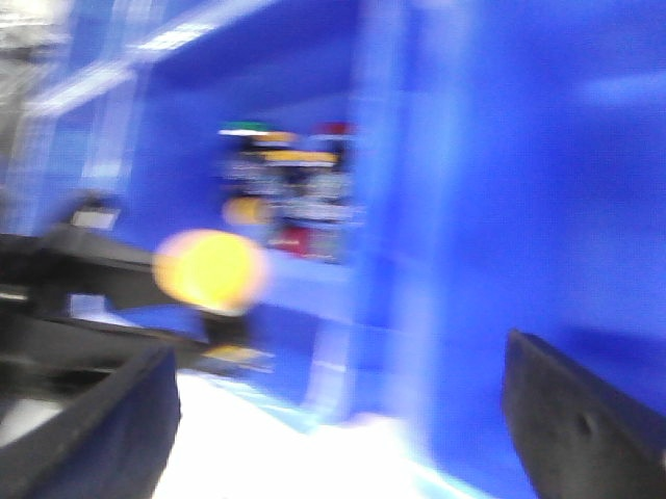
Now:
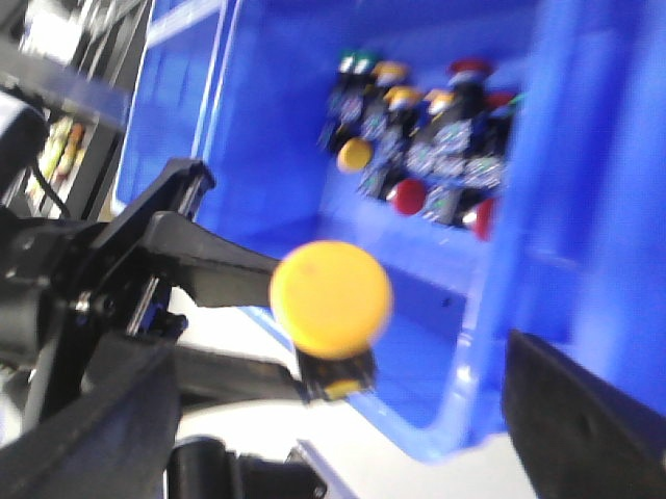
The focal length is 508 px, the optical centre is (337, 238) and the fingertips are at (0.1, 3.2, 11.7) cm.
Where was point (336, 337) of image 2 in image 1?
[228, 298]
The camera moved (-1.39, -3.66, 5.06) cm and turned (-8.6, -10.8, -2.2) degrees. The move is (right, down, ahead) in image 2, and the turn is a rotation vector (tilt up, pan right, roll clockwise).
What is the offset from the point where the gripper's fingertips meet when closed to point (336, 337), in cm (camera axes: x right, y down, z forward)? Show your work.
Same point in image 1: (228, 298)
Lens distortion: small
Without the rotation = (228, 298) rotated by (8.6, 10.8, 2.2) degrees = (325, 218)
Parallax in y = 218 − 337 = -119 px
Pixels from centre = 218 − 238 = -20 px
Depth = (focal length × move down − pixels from centre × move ahead) ÷ parallax = (508 × (-3.66) − (-20) × 5.06) ÷ (-119) = (-1859.28 − (-101.2)) ÷ (-119) = -1758.08 ÷ (-119) = 14.8 cm
Right of the camera = (x − centre x) × depth ÷ focal length = (336 − 337) × 14.8 ÷ 508 = 0.0 cm
Down from the camera = (y − centre y) × depth ÷ focal length = (337 − 238) × 14.8 ÷ 508 = 2.9 cm
From the fingertips = (right, down, depth) − fingertips = (0.0, 2.9, 14.8) − (0.1, 3.2, 11.7) = (-0.1, -0.3, 3.1) cm
If I closed now, would that point be between the fingertips? no
